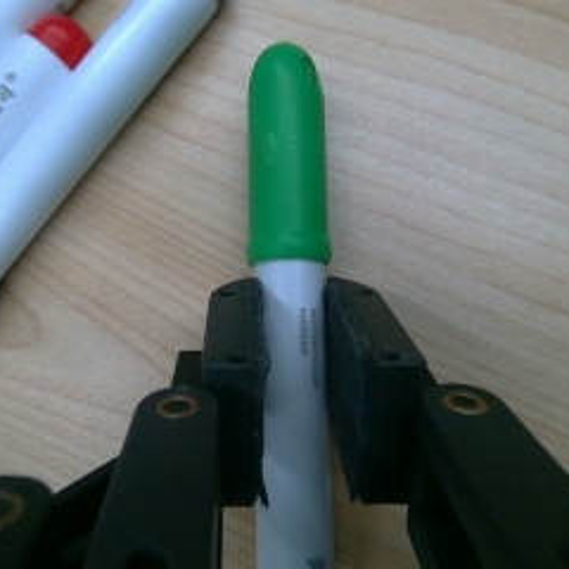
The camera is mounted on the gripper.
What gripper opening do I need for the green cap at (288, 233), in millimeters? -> 13 millimeters
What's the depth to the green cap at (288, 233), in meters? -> 0.087 meters
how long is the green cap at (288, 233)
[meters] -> 0.040 meters
